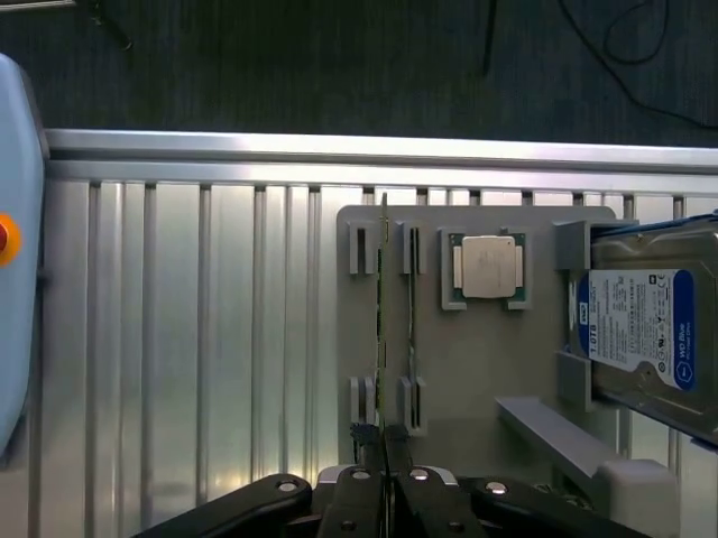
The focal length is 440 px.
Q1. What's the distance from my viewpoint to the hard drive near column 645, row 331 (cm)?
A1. Around 23.9 centimetres

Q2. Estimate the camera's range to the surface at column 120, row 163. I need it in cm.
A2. Around 31.8 centimetres

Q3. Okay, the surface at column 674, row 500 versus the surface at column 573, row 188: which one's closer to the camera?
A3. The surface at column 674, row 500

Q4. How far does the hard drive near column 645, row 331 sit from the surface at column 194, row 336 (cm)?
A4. Around 28.8 centimetres

